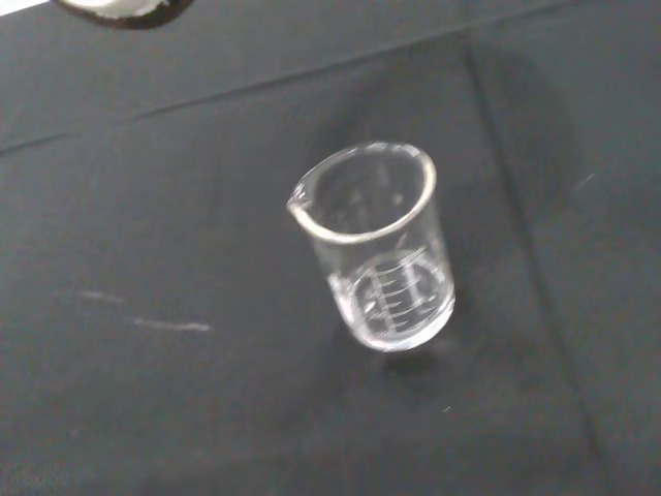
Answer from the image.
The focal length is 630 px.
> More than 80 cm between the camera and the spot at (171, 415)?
no
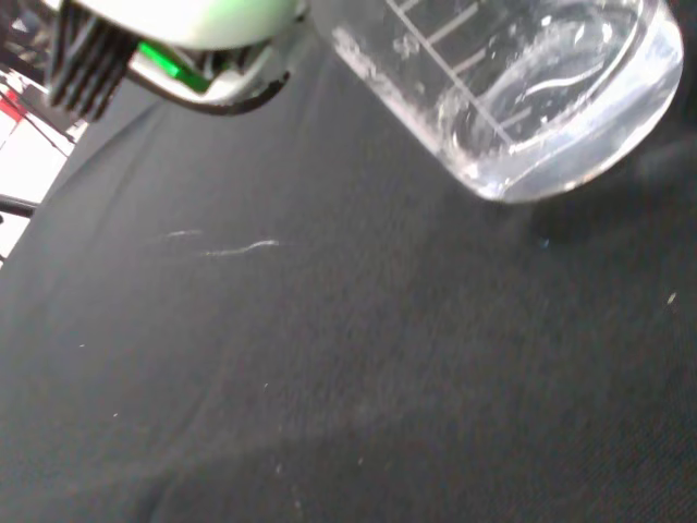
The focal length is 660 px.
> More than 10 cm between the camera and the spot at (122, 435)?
yes
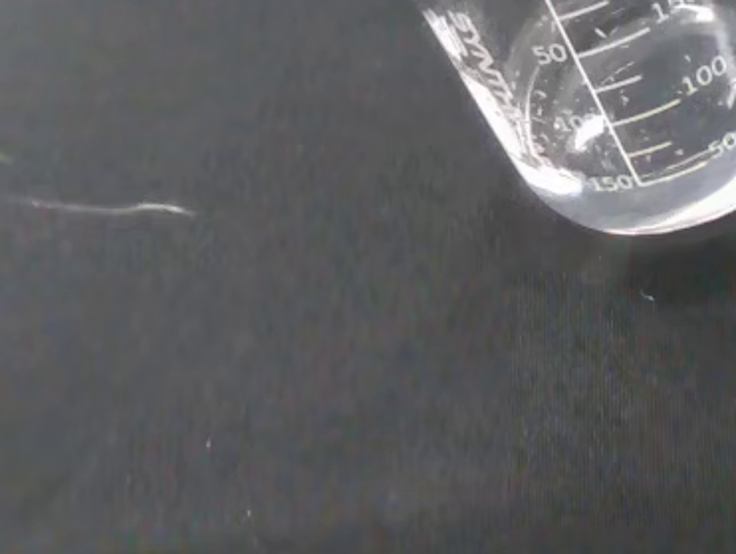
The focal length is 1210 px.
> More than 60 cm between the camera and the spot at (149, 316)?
no
